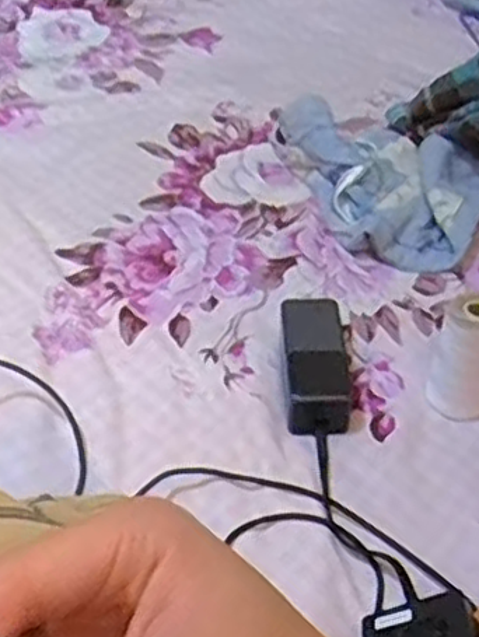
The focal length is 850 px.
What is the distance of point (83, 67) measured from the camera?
119.0 centimetres

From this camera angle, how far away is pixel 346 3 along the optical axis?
4.549ft

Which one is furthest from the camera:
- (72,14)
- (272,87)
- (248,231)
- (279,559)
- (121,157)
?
(72,14)

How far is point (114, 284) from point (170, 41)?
21.46 inches

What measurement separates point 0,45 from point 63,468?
743 millimetres

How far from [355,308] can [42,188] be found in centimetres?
39.0

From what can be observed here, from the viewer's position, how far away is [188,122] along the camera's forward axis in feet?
3.578

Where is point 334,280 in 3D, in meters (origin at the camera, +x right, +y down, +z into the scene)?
(0.097, -0.038, 0.874)

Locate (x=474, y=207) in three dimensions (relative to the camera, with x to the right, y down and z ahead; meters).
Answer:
(0.264, -0.124, 0.953)

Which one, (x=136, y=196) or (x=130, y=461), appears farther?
(x=136, y=196)

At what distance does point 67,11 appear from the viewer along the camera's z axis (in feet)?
4.261

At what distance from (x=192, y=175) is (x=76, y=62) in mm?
302

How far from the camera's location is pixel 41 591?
19.6 cm

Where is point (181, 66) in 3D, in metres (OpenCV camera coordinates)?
(-0.078, -0.346, 1.212)

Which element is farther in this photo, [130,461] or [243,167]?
[243,167]

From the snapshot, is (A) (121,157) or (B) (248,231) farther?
(A) (121,157)

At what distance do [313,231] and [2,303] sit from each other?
1.083 ft

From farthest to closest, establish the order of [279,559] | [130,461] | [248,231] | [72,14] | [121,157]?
[72,14] > [121,157] > [248,231] > [130,461] > [279,559]

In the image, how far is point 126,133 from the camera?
1.080 meters

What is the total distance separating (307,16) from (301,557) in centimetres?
96.1

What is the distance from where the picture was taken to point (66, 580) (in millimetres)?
200

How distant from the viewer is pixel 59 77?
1172 mm

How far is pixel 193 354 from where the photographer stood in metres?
0.798
